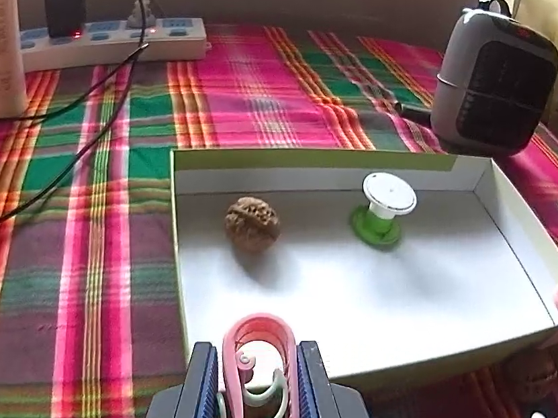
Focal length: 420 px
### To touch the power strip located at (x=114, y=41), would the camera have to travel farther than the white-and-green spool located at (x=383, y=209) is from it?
yes

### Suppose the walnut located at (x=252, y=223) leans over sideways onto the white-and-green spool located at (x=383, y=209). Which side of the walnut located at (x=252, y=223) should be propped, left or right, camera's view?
right

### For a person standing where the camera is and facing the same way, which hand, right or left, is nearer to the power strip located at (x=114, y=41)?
left

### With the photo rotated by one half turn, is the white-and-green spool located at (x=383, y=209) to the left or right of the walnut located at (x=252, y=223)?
left

